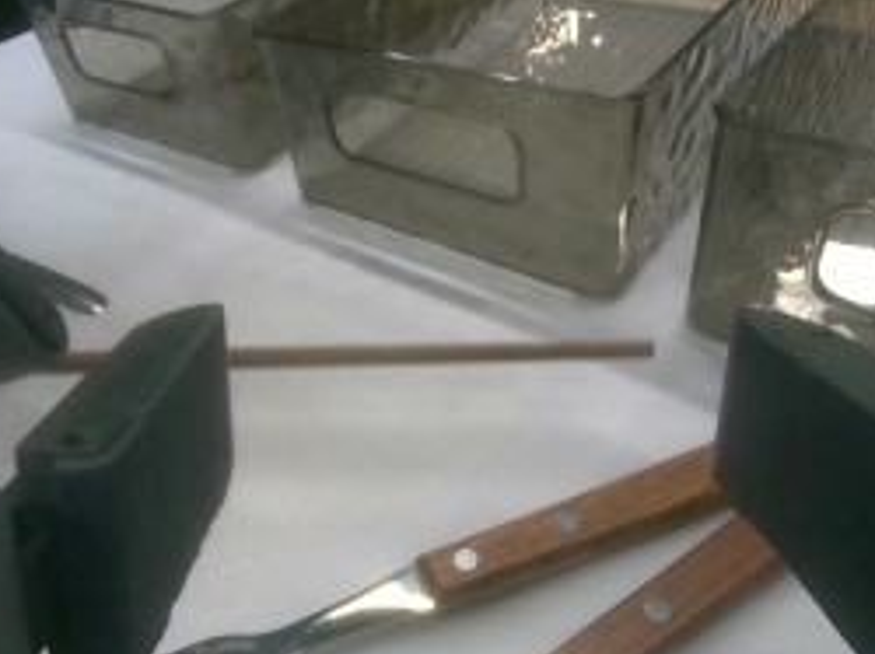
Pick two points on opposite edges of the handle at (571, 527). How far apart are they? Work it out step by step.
Real size ≈ 1.3 cm
Endpoints: (563, 504), (583, 556)
Size in the image = √((583 - 563)² + (556 - 504)²) = 56 px
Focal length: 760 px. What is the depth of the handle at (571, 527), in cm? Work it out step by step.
Distance from the camera = focal length · real size / size in the image = 760 · 1.3 / 56 = 17.6 cm
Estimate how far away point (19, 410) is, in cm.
25.7
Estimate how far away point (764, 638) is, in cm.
17.2
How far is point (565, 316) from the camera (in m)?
0.260
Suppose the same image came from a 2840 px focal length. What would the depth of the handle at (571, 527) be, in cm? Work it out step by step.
Distance from the camera = focal length · real size / size in the image = 2840 · 1.3 / 56 = 65.9 cm
